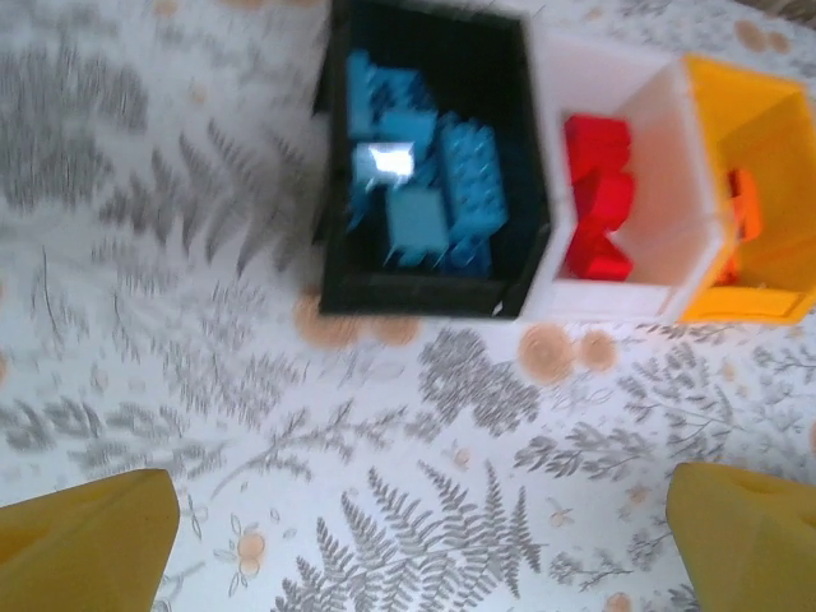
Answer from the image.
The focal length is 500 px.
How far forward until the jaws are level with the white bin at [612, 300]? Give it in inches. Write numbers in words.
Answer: eight inches
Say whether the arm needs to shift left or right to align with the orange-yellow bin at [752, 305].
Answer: right
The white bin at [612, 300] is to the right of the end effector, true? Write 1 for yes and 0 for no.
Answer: 1
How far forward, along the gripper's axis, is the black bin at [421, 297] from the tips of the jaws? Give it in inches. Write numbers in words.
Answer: seven inches
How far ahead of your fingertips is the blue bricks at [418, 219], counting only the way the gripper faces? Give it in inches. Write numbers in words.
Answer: eight inches
